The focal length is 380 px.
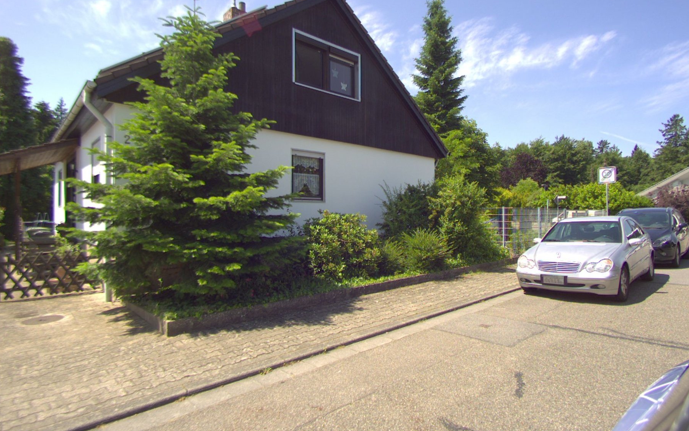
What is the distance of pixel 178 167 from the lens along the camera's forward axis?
19.0 feet

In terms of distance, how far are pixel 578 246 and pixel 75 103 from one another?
32.8 ft

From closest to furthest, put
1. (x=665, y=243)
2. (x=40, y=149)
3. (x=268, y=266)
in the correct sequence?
(x=268, y=266)
(x=40, y=149)
(x=665, y=243)

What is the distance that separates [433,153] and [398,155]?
5.52 feet

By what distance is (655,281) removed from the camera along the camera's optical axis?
8.04 meters

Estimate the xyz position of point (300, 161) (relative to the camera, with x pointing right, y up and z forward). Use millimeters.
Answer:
(-1125, 1351, 9761)

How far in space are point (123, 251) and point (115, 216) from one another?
0.49 meters

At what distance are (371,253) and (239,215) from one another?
289 cm

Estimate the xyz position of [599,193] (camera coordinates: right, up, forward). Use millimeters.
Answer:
(25942, 2175, 38412)

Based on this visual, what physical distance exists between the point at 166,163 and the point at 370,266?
4.23 metres

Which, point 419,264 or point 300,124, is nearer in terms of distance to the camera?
point 419,264

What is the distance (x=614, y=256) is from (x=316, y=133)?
6.80 meters

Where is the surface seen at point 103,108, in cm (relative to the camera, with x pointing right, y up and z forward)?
(-485, 207, 767)

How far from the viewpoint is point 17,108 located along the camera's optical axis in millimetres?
24904

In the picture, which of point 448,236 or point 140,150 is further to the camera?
point 448,236

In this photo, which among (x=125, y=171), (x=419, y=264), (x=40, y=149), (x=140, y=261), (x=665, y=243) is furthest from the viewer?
(x=665, y=243)

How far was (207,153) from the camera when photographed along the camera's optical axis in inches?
230

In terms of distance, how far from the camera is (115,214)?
5.26m

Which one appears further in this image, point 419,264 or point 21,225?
point 21,225

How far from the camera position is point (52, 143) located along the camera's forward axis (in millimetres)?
9576

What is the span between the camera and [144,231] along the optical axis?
5223 millimetres

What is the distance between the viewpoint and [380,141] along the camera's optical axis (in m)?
11.3

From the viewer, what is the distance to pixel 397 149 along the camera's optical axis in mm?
11854
